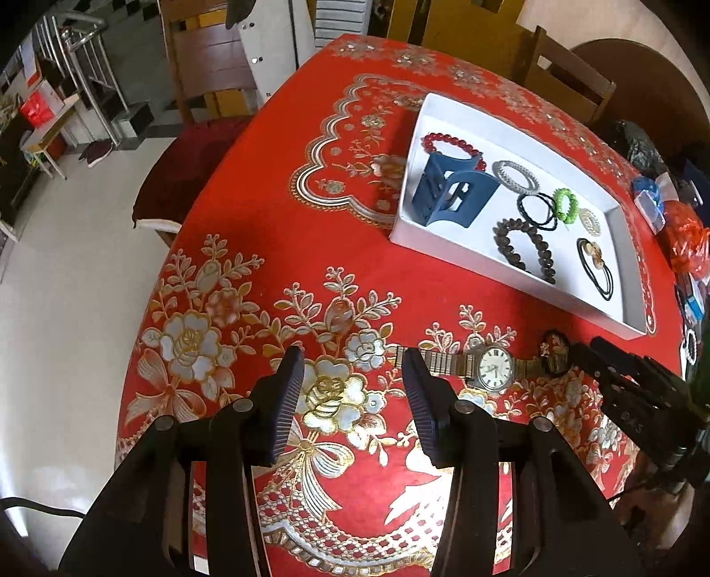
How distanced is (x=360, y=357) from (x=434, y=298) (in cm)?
7.0

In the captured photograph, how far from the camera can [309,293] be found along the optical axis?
0.618 feet

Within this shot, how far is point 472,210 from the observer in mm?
198

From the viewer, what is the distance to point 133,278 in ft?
2.993

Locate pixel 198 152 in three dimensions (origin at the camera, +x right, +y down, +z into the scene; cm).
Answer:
(-44.8, -40.2, 63.1)

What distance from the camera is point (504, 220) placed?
0.227 metres

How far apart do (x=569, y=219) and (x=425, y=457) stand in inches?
11.71

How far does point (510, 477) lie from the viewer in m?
0.152

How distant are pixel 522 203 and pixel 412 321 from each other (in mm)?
187

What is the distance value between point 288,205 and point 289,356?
0.472 feet

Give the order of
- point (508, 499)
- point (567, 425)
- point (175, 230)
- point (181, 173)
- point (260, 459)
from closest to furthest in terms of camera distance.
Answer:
point (260, 459) < point (508, 499) < point (567, 425) < point (175, 230) < point (181, 173)

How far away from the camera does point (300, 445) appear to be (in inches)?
6.03

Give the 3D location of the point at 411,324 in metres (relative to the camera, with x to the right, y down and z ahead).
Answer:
(0.042, 0.024, 0.188)

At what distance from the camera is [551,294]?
7.44 inches

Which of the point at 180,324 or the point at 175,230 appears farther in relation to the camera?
the point at 175,230

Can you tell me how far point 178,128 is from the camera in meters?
1.257

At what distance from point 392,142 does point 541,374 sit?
26.3 centimetres

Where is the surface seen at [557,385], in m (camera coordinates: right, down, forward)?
(0.182, 0.084, 0.181)

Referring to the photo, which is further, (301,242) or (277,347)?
(301,242)

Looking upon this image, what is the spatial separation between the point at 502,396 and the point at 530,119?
460mm

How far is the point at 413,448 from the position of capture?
0.159 m

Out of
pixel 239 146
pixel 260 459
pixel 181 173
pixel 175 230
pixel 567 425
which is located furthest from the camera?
pixel 181 173

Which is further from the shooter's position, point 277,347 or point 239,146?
point 239,146
